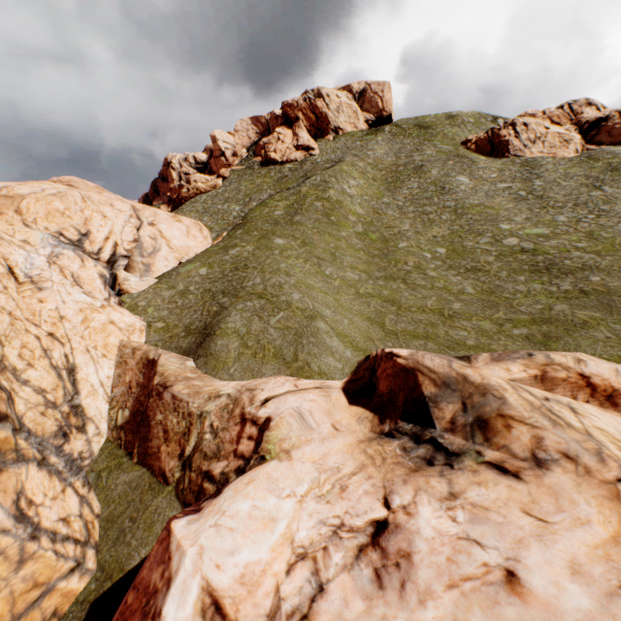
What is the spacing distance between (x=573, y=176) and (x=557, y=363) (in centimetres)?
3559

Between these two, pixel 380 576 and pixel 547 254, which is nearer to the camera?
pixel 380 576

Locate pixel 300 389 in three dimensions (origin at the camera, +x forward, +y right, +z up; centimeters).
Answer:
(1337, -44, -340)

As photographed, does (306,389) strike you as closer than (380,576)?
No

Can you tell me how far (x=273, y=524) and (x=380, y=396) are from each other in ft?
22.7

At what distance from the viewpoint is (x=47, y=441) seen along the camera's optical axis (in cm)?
1125

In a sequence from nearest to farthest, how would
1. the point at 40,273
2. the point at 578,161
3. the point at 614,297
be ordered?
the point at 40,273 → the point at 614,297 → the point at 578,161

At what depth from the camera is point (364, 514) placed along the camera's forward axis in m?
8.02

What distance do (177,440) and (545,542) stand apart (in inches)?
474

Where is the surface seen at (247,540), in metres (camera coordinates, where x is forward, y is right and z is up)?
(7.25, -1.46, -5.38)

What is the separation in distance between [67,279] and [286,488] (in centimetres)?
1823

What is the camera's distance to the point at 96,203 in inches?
923

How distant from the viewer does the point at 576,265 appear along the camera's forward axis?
21812 mm

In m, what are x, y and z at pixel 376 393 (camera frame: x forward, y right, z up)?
(13.49, 2.89, -3.60)

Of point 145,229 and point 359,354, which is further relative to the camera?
point 145,229

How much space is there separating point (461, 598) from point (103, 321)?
63.3 feet

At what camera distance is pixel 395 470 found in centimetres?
939

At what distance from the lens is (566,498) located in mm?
7488

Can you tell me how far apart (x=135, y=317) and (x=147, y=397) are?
7637 millimetres

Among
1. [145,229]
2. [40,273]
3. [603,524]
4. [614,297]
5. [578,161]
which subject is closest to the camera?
[603,524]

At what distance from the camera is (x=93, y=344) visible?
16.3 metres

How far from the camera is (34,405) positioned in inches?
452

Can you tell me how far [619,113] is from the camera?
4362 cm
